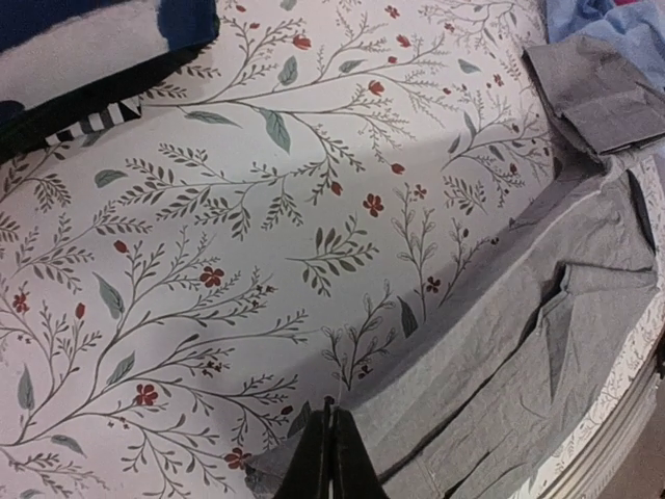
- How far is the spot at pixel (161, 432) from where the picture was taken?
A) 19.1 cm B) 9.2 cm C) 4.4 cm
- A) 19.1 cm
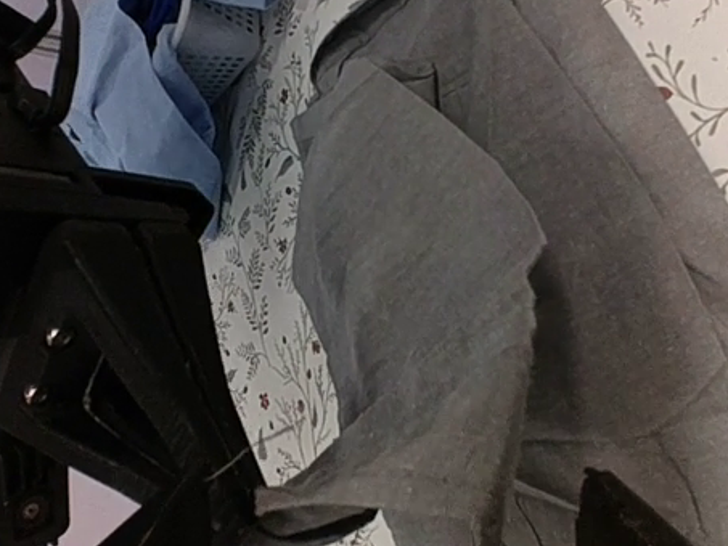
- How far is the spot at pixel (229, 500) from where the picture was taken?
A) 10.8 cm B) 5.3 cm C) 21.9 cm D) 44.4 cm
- A) 10.8 cm
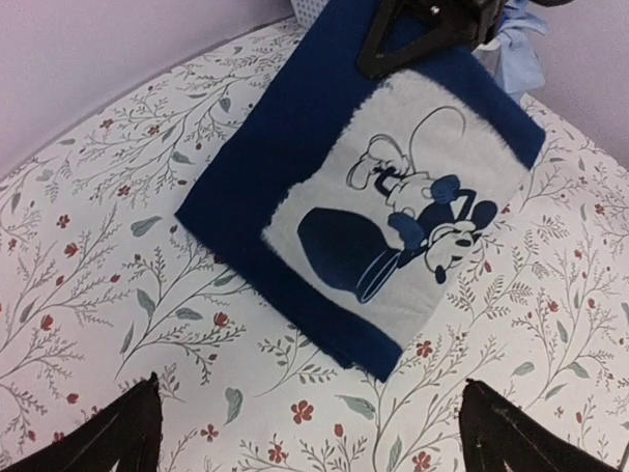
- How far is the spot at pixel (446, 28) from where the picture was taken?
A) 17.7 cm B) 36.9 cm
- A) 17.7 cm
